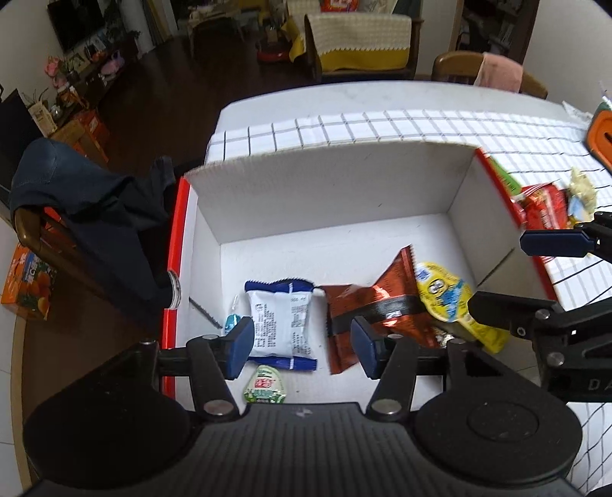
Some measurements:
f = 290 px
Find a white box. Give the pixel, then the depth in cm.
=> (325,190), 27 centimetres
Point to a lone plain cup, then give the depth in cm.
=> I don't see any lone plain cup in this image.
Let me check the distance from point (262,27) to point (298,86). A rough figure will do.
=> The distance of point (262,27) from point (298,86) is about 191 centimetres.
